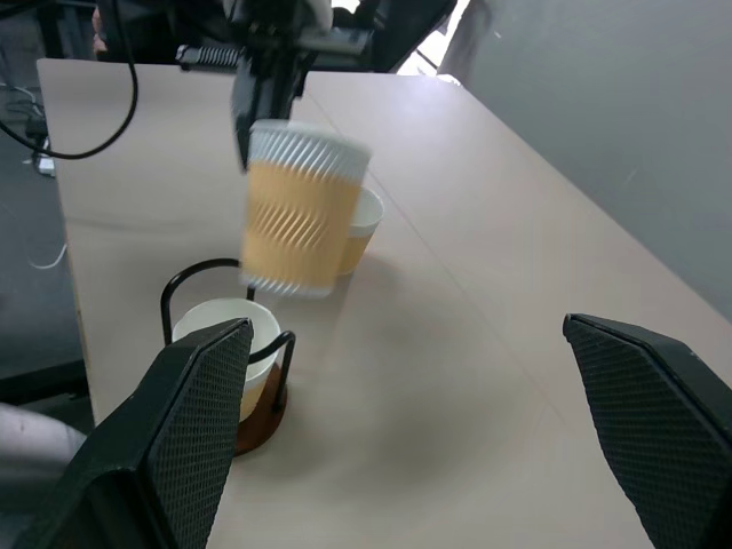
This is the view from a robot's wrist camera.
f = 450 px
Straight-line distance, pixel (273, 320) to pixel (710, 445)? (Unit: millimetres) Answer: 277
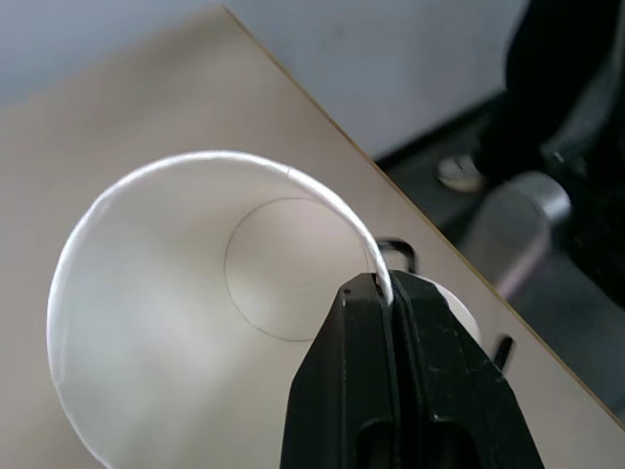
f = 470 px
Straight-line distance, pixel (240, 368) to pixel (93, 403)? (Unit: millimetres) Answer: 55
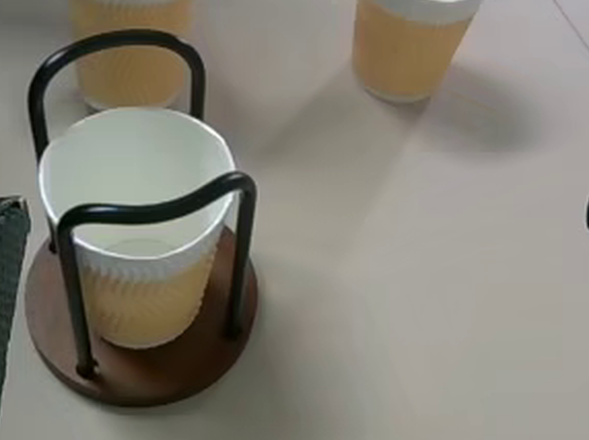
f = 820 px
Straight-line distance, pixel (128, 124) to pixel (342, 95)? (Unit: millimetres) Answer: 167
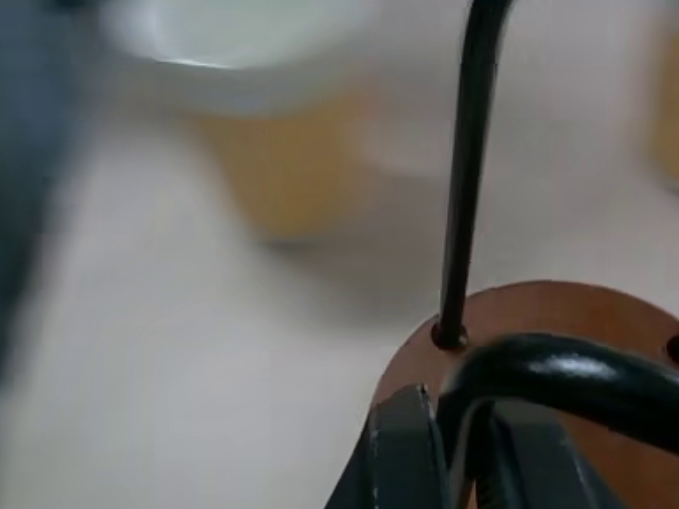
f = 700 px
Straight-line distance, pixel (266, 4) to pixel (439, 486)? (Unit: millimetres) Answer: 186
